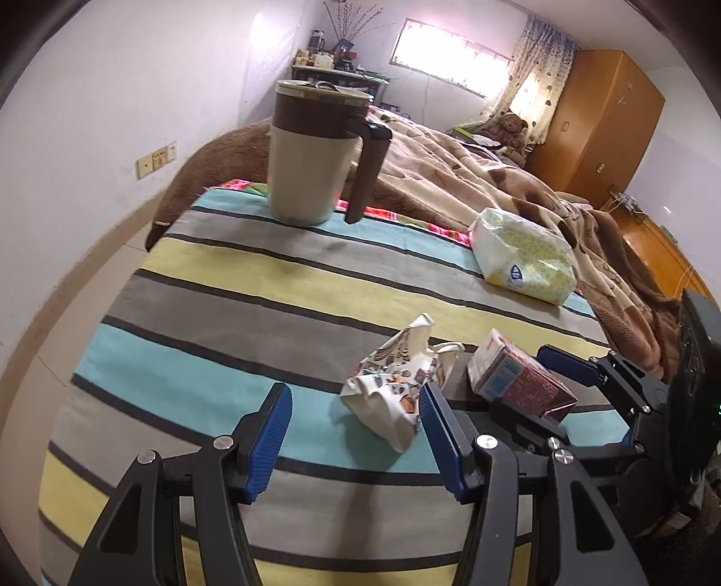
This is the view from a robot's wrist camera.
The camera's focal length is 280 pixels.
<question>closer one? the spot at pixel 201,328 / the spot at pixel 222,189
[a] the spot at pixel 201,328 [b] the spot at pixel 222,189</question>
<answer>[a]</answer>
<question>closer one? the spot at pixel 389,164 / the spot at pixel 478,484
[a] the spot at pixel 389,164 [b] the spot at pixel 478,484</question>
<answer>[b]</answer>
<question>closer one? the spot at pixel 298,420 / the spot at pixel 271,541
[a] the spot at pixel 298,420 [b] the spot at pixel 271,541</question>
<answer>[b]</answer>
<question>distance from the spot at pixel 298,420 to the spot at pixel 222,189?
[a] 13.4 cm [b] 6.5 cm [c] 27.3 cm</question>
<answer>[c]</answer>
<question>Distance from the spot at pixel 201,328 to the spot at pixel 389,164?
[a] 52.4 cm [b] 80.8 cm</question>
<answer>[a]</answer>
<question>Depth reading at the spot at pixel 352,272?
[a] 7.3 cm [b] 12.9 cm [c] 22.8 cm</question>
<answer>[c]</answer>
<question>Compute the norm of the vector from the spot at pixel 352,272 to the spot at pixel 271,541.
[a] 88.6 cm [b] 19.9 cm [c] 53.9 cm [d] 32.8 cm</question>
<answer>[b]</answer>
